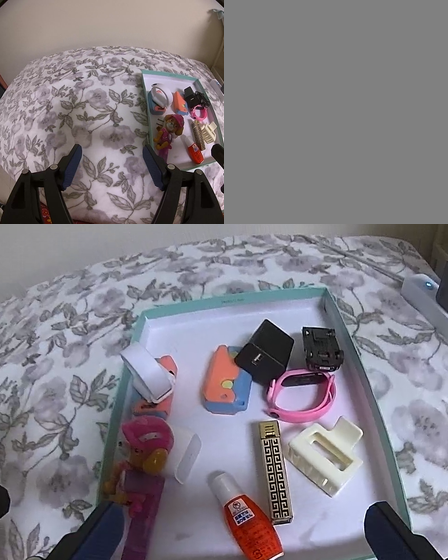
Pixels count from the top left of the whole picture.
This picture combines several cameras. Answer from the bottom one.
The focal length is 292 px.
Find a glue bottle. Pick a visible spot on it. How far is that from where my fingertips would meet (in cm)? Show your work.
Where the fingertips would meet: at (244, 497), depth ≈ 12.9 cm
Glue bottle: at (251, 526), depth ≈ 19.0 cm
Forward = object depth - fingertip depth = 19.0 - 12.9 = 6.1 cm
Right of the fingertips ≈ 0.6 cm
Down from the fingertips ≈ 3.8 cm
Distance = sqrt(forward^2 + right^2 + down^2) = sqrt(6.1^2 + 0.6^2 + 3.8^2) = 7.2 cm
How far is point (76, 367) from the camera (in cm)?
33.9
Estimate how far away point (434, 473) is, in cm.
21.2
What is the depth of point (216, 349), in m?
0.286
